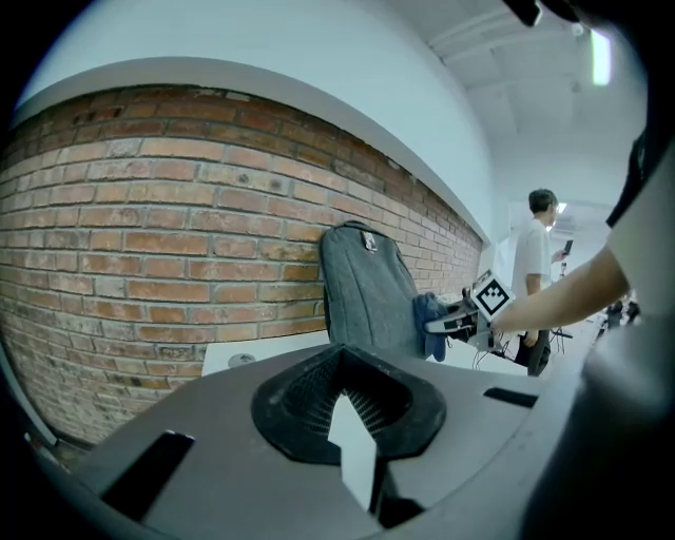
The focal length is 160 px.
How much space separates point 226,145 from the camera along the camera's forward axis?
0.924ft

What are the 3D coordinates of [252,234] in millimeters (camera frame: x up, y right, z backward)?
(84, -221, -364)

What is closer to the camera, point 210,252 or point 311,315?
point 210,252

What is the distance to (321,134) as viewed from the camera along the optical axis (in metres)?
0.405

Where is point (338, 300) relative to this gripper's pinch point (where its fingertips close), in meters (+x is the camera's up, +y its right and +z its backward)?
(-0.011, -0.013, -0.203)

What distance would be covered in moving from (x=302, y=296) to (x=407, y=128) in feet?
2.159

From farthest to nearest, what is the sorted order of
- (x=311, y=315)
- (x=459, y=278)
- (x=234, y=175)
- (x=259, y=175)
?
(x=459, y=278)
(x=311, y=315)
(x=259, y=175)
(x=234, y=175)

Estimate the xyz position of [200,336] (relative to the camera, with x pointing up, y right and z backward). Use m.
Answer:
(-0.181, -0.366, -0.317)

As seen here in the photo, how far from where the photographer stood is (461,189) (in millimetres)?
714

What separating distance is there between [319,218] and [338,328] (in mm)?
314

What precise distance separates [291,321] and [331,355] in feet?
1.339

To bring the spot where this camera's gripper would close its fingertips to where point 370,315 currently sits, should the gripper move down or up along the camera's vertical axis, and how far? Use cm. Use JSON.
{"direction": "down", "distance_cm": 3.8}

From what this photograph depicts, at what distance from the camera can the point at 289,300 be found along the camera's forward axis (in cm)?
44.6

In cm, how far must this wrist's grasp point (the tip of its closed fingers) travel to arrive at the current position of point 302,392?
5.3

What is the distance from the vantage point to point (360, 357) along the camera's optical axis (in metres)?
0.087

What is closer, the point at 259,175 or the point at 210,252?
the point at 210,252

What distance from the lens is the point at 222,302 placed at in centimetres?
34.3

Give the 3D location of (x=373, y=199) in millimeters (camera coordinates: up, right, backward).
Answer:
(256, 124, -561)

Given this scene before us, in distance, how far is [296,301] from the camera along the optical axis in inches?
18.04

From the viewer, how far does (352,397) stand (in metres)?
0.091

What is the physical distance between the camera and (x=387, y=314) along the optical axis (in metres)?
0.310

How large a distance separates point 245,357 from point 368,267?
38.1cm

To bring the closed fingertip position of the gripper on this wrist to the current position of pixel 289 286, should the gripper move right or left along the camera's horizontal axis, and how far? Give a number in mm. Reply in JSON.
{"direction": "left", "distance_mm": 154}

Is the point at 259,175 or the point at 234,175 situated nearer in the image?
the point at 234,175

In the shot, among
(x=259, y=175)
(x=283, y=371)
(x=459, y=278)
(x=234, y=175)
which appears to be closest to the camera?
(x=283, y=371)

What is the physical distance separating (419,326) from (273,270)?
0.391 meters

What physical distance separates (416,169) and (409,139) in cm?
15.4
